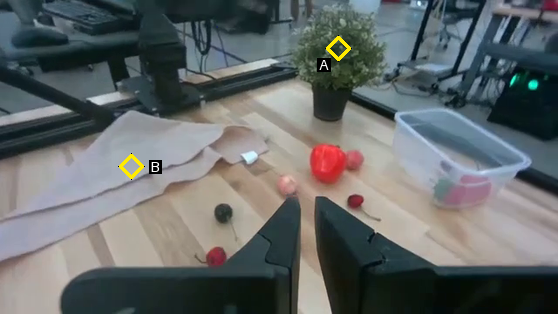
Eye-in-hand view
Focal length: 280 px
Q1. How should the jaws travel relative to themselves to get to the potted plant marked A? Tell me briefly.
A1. 3.6 inches right, 2.5 inches up and 16.6 inches forward.

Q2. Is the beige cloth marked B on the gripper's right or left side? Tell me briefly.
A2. My answer: left.

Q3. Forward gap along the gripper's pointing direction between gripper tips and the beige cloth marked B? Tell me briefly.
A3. Approx. 12.8 inches.

